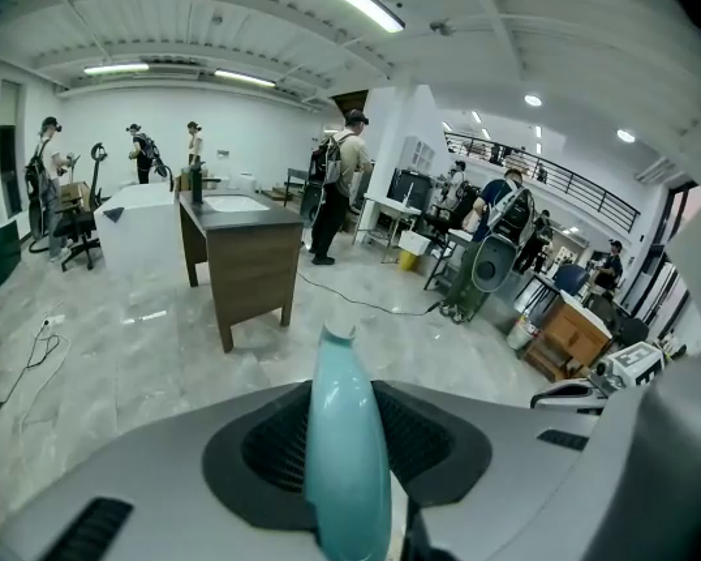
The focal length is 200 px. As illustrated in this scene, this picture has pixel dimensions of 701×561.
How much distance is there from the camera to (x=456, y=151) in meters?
6.304

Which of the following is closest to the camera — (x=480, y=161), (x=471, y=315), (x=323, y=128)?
(x=471, y=315)

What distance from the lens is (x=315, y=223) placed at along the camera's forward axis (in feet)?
6.228

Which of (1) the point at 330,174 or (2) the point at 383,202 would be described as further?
(2) the point at 383,202

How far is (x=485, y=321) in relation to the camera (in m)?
2.024

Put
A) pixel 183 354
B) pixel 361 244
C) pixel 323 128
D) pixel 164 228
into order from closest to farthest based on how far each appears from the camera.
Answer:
pixel 183 354
pixel 164 228
pixel 361 244
pixel 323 128

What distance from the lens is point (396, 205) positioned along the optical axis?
2.453 m

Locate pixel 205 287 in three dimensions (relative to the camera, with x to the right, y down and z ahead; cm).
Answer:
(-112.7, 4.9, 130.7)

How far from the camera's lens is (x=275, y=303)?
1.065 meters

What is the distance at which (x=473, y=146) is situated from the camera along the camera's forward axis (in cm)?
588.6

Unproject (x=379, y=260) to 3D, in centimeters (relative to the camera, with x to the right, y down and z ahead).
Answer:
(40.3, -27.8, 267.8)

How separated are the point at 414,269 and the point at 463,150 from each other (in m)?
6.758

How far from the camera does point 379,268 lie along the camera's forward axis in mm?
2443

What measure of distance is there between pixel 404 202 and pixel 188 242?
8.213ft

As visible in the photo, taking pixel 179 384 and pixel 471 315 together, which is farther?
pixel 471 315

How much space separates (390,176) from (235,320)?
9.342ft

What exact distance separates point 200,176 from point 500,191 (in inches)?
80.03

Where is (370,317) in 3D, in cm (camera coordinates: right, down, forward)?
(16.5, 30.2, 157.2)

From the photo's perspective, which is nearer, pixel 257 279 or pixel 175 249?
pixel 257 279

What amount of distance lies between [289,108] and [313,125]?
0.760m

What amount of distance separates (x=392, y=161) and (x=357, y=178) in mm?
767

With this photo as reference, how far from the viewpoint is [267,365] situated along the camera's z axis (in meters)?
0.963

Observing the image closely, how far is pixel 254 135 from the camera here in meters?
3.431
